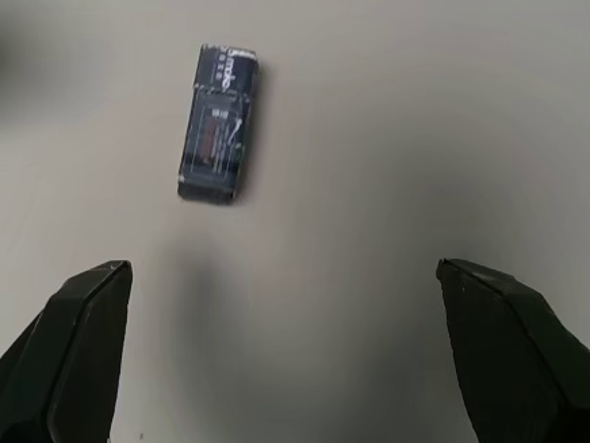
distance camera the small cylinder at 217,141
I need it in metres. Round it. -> Roughly 0.15 metres
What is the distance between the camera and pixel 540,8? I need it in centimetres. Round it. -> Roughly 17 centimetres
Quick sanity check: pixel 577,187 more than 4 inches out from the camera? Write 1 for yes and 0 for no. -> 1
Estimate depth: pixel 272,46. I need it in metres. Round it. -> Roughly 0.16 metres
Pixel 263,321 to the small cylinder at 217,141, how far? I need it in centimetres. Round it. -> Roughly 5 centimetres
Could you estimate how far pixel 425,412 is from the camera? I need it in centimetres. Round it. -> Roughly 16 centimetres
